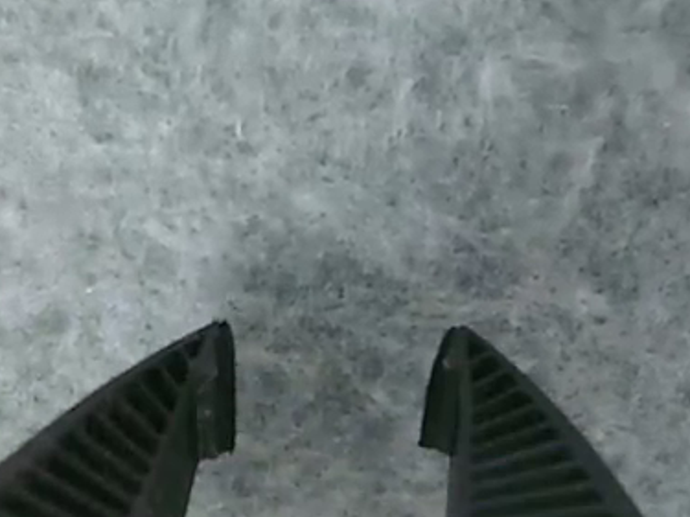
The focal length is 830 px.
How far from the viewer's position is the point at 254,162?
136mm

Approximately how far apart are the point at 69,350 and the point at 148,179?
1.21 inches

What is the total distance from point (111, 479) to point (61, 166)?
2.20 inches

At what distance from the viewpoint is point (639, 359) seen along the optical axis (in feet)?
0.503

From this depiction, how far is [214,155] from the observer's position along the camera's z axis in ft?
0.440

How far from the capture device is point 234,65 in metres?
0.133

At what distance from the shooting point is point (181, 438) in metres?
0.107

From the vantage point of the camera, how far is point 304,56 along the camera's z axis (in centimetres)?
13.5

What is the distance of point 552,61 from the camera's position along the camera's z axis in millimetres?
143

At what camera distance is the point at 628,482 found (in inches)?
6.14

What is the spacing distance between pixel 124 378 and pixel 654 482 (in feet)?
0.323

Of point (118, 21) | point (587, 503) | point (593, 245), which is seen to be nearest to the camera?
point (587, 503)

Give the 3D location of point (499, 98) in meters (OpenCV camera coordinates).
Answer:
(0.026, -0.027, 0.142)

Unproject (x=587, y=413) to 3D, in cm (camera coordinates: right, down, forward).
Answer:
(4.2, 2.7, 15.3)

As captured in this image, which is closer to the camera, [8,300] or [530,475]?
[530,475]

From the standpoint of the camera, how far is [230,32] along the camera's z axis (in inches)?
5.21

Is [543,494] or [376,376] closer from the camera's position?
[543,494]

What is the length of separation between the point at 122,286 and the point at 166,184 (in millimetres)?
18

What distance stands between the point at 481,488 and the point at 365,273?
0.048m

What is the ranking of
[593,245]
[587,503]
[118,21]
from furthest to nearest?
1. [593,245]
2. [118,21]
3. [587,503]

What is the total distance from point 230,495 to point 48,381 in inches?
1.41

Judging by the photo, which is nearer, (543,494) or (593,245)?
(543,494)

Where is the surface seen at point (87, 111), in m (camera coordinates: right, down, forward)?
(-0.041, -0.023, 0.129)
